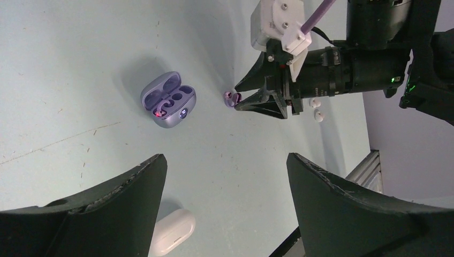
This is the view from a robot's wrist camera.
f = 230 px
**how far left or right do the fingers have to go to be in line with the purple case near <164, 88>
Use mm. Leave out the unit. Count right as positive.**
-75

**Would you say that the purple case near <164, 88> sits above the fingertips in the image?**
yes

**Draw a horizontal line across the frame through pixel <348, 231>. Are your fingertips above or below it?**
above

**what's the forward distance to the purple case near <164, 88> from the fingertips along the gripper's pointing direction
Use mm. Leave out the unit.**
134

